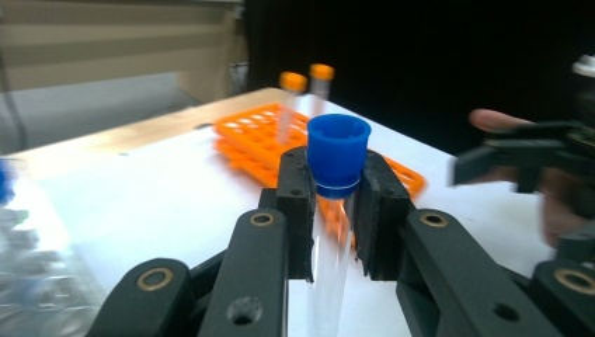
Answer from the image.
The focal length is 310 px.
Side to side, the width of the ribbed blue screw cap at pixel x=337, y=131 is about 17 millimeters.
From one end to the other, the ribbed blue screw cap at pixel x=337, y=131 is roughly 26 millimeters.
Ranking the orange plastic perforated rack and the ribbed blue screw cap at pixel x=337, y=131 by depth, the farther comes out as the orange plastic perforated rack.
